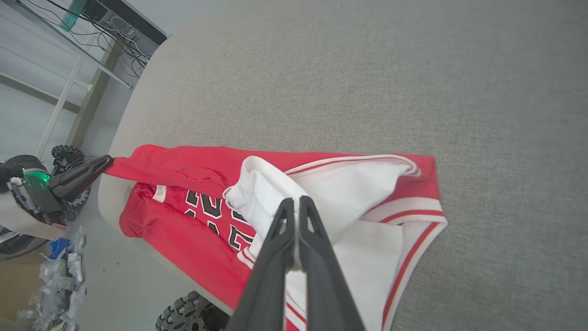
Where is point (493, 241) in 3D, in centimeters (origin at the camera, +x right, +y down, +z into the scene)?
(12.1, 3.5, 13.4)

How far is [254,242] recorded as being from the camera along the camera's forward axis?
219 millimetres

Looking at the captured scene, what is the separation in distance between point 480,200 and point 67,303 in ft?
6.65

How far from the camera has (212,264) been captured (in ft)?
0.82

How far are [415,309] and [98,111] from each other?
2.47 meters

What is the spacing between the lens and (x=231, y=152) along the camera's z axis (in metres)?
0.26

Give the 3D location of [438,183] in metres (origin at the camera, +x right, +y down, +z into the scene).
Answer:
(0.099, 0.000, 0.155)

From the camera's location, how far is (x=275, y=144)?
236 mm

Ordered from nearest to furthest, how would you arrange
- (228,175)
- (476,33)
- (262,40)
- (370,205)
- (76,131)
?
(370,205), (476,33), (228,175), (262,40), (76,131)

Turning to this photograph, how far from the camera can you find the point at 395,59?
194 millimetres

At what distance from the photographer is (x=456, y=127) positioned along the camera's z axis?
15.7cm

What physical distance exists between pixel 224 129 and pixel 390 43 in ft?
0.67

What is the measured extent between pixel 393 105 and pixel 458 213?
9.5 cm

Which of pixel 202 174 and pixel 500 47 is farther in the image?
pixel 202 174

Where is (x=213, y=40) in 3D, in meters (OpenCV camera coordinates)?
(-0.141, -0.252, 0.394)

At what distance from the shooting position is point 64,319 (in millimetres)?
1269

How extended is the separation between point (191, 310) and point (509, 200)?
63.0 cm

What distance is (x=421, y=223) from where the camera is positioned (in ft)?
0.49

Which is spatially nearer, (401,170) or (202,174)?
(401,170)

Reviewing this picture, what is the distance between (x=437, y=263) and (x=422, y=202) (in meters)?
0.04

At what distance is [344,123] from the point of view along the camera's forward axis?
0.659 feet

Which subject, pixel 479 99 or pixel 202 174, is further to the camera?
pixel 202 174

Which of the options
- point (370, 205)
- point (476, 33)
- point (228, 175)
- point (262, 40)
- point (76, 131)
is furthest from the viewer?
point (76, 131)
